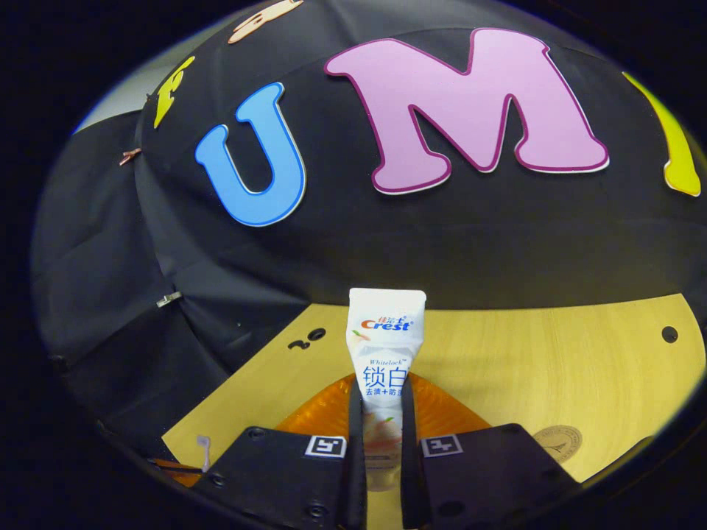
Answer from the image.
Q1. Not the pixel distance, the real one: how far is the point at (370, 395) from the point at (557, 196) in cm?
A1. 37.3 centimetres

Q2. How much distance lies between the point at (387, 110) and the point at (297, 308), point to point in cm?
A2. 68.6 centimetres

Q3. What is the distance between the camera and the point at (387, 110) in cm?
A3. 26.6 centimetres

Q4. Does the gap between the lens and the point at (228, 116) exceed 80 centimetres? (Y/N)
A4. N

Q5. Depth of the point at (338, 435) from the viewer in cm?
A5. 7.3 centimetres

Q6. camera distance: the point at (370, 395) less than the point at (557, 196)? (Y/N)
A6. Y

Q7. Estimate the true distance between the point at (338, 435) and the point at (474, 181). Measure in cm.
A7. 35.7 centimetres

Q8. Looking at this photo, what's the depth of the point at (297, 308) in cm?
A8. 76.3 centimetres

